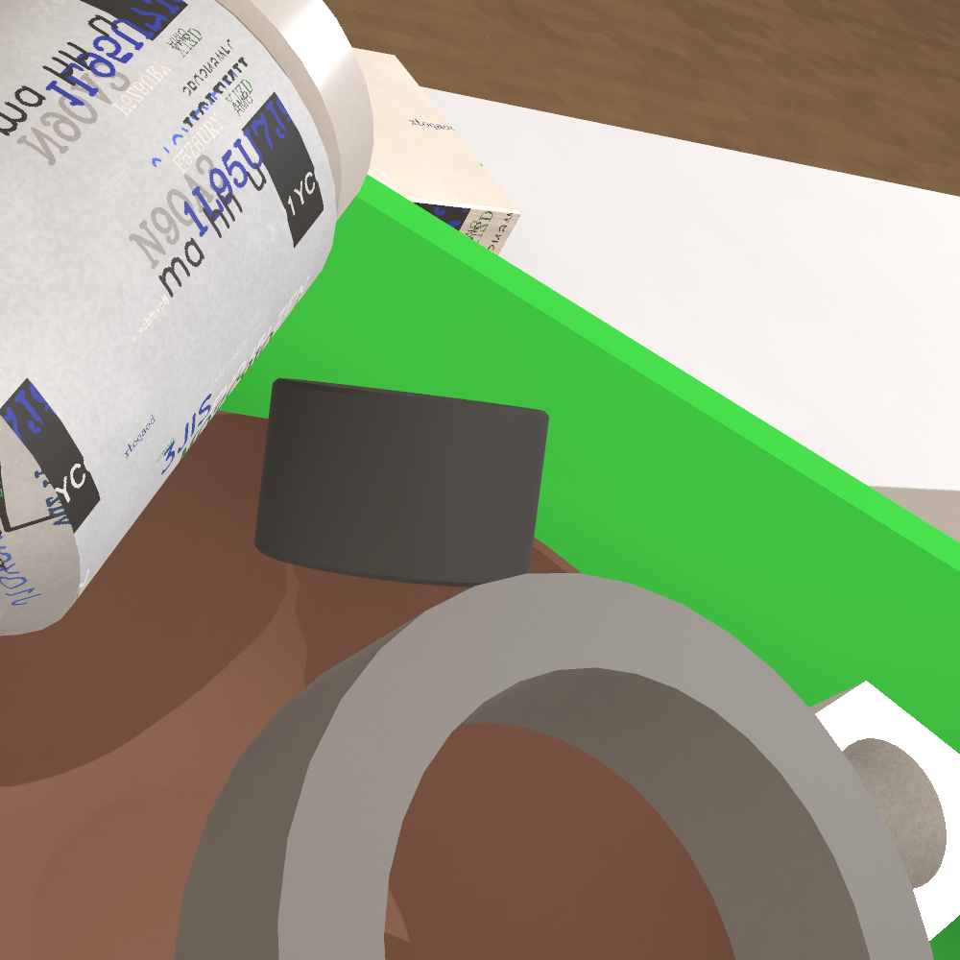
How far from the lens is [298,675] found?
12.39 inches

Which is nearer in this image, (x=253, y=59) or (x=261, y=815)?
(x=261, y=815)

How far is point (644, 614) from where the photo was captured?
21.8 centimetres

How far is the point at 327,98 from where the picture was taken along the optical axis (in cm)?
23.8

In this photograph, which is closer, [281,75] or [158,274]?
[158,274]

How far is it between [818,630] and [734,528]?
2.9cm

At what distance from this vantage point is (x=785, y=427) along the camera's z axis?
522 mm

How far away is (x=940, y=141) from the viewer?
10.925ft

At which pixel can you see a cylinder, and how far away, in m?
[399, 484], 0.266 m

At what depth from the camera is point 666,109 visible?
2.733 meters

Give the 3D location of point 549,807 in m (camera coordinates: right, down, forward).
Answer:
(0.013, 0.061, 0.310)

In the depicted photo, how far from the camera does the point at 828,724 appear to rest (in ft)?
0.869

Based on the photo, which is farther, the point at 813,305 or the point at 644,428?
the point at 813,305

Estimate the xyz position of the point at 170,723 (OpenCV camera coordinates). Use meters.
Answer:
(-0.056, 0.044, 0.301)

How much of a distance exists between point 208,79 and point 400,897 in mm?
152

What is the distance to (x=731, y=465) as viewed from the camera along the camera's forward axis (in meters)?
0.342

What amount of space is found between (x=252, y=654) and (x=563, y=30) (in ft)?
8.567

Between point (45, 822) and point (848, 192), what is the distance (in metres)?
0.533
